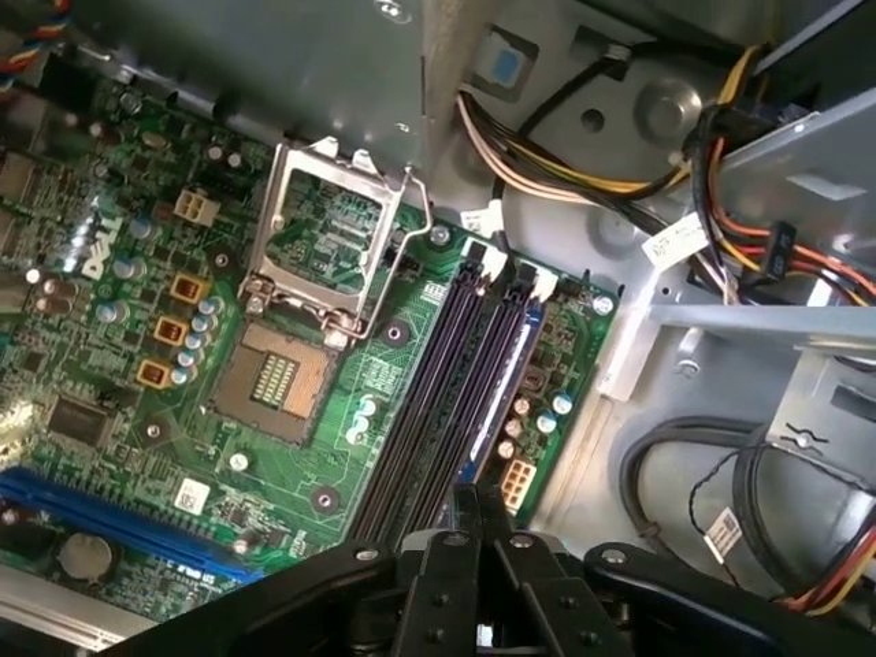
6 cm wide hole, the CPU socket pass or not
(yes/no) yes
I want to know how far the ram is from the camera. ~21 cm
